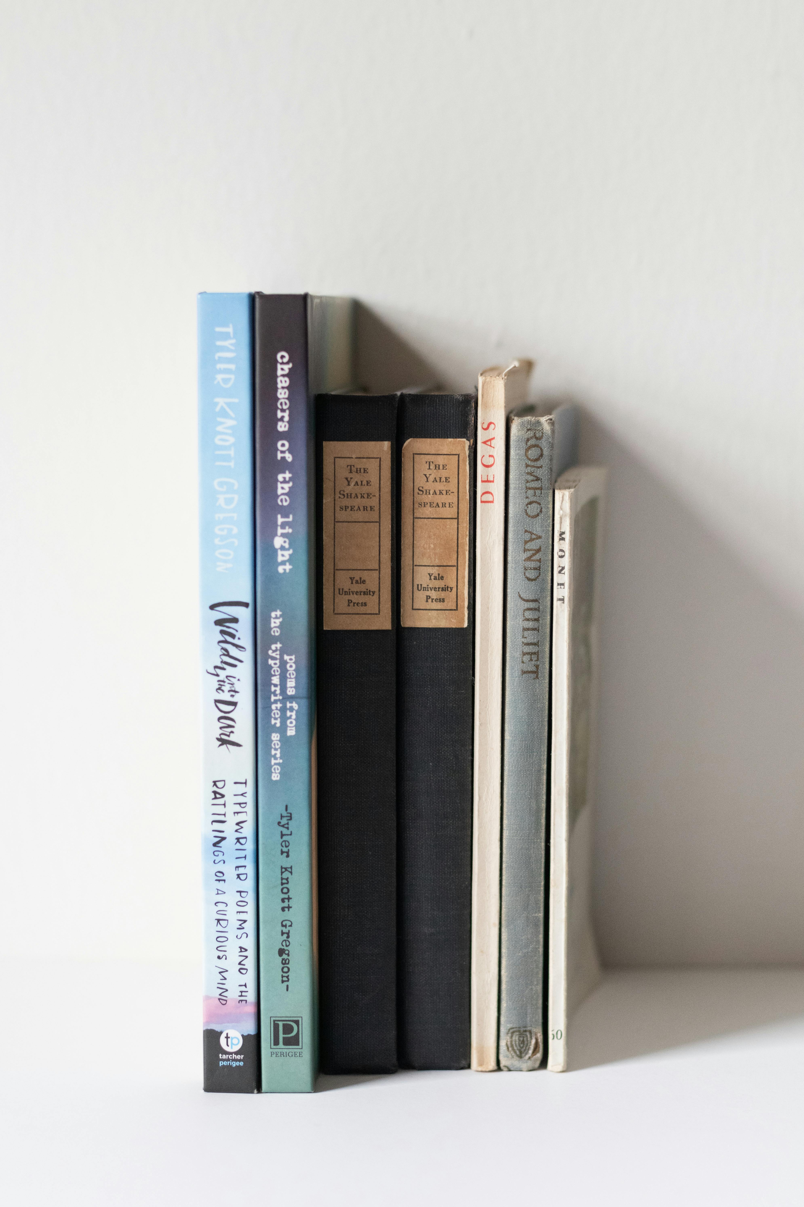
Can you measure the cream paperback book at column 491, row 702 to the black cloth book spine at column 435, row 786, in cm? They're about 2.5 cm apart.
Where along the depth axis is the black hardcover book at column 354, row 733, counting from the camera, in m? Looks like 0.395 m.
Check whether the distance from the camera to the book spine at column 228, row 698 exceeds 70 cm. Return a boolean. False
